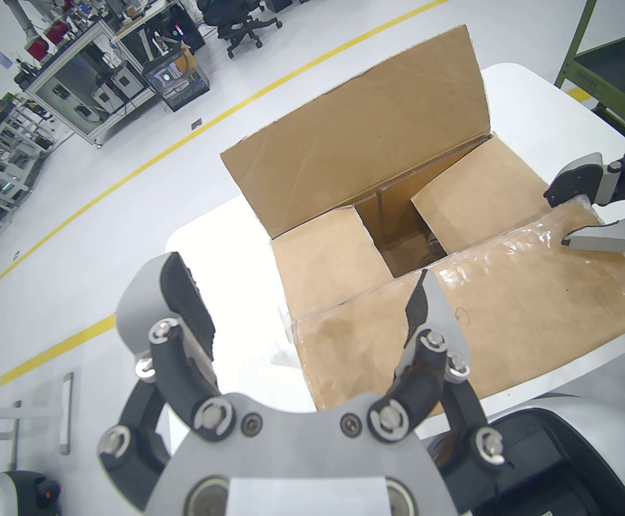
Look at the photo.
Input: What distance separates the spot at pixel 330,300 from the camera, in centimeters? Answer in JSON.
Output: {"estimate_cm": 25}
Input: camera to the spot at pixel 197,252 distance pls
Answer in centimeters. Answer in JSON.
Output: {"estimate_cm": 59}
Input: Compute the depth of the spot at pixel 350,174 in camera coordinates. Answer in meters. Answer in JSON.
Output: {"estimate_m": 0.28}
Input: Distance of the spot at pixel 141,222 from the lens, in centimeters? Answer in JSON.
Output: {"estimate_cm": 174}
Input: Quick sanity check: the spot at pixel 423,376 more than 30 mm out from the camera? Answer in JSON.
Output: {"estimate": true}
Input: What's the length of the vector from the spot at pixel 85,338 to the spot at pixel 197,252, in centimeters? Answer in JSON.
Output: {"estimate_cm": 156}
